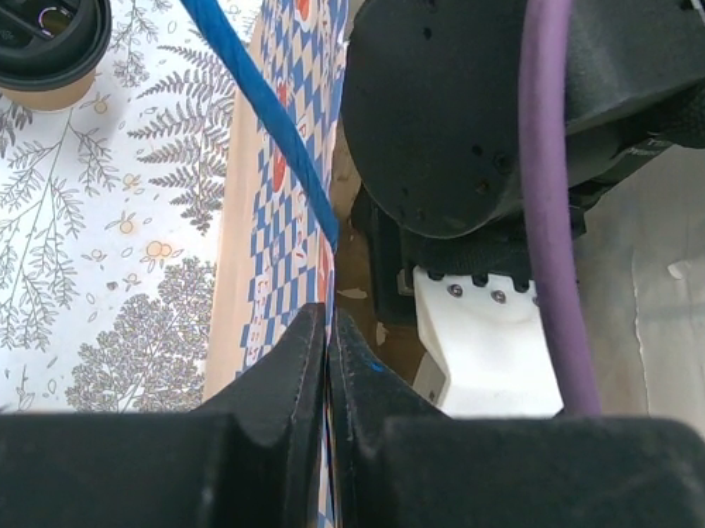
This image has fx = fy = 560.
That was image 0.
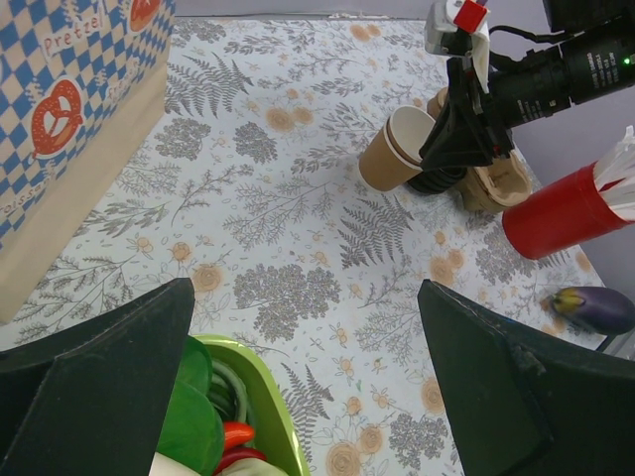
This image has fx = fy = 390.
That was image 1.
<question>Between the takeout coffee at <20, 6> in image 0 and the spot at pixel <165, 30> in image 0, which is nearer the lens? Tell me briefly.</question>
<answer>That's the takeout coffee at <20, 6> in image 0.</answer>
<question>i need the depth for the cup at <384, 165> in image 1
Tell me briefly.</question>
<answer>514 millimeters or so.</answer>
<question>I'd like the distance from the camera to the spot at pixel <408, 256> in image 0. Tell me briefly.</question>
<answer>Close to 219 millimeters.</answer>
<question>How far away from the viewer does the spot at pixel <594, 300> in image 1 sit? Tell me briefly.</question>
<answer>Roughly 591 millimeters.</answer>
